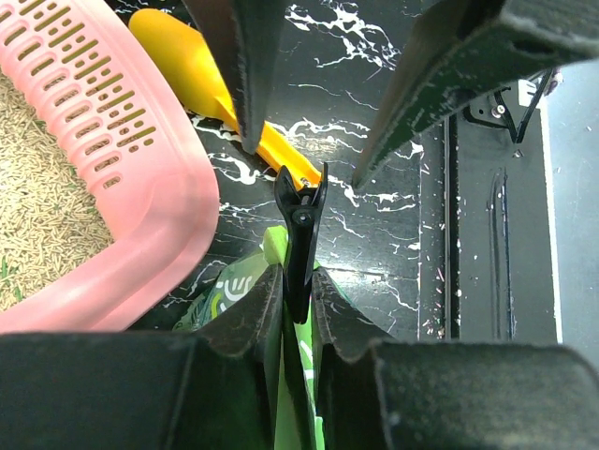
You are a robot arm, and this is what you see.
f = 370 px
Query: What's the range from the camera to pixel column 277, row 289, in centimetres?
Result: Approximately 11.6 centimetres.
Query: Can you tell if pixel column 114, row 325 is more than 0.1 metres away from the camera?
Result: Yes.
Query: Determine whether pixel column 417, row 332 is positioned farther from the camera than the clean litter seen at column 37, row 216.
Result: Yes.
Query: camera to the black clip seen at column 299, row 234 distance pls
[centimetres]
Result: Approximately 14.5 centimetres.
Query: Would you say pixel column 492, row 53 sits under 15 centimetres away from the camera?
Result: Yes.
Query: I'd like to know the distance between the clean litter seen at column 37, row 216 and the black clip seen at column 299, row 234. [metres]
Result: Approximately 0.226 metres.
